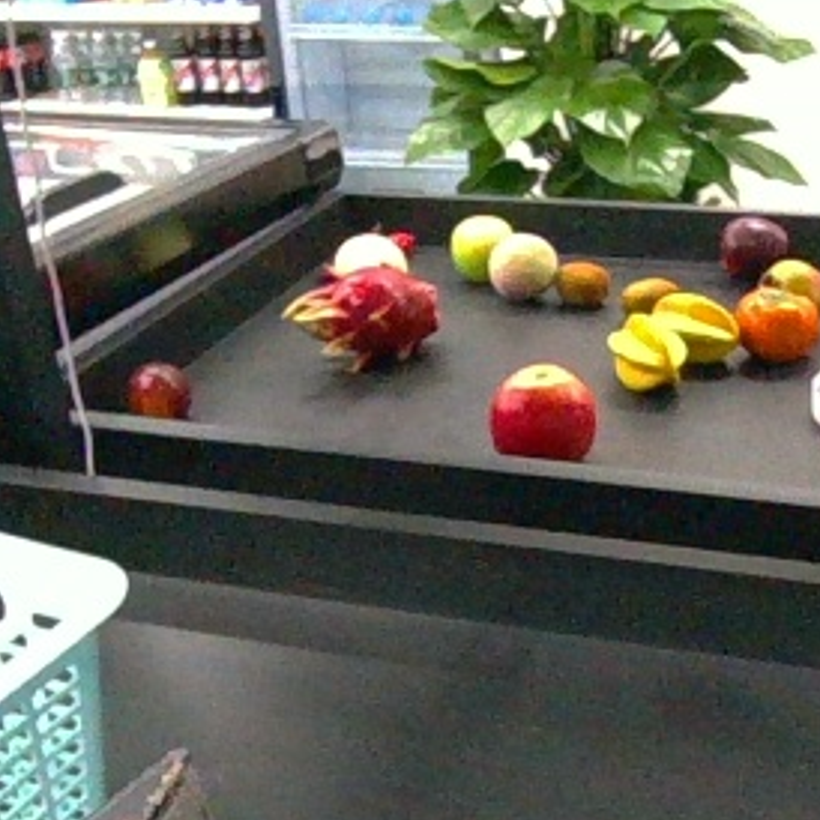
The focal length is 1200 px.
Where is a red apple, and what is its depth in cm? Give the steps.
Pixel: (543, 402)
Edge pixels: (493, 406), (597, 415)
Size in pixels = √((597 − 493)² + (415 − 406)²) = 104 px
Physical size ≈ 9.0 cm
Depth = focal length × physical size ÷ size in pixels = 1200 × 9.0 ÷ 104 = 103.8 cm
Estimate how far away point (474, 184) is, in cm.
214.9
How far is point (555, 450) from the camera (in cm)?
101.8
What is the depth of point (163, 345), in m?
1.193
